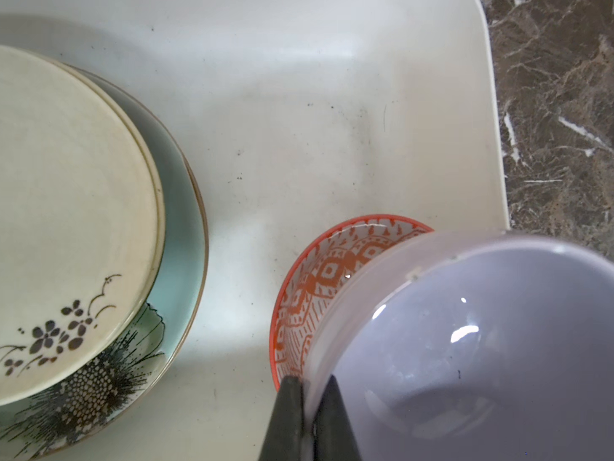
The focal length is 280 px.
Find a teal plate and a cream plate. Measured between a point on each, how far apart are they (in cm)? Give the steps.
Teal plate: pixel (5, 435), depth ≈ 14.5 cm
Cream plate: pixel (36, 208), depth ≈ 14.1 cm
Difference across the image ≈ 11.1 cm
Depth difference = 14.5 - 14.1 = 0.4 cm
Distance = sqrt(difference across the image^2 + depth difference^2) = sqrt(11.1^2 + 0.4^2) = 11.1 cm
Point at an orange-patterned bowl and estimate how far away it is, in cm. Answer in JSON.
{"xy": [300, 310], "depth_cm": 14.9}
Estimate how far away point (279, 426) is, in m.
0.07
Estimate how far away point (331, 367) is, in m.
0.08
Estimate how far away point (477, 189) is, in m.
0.15
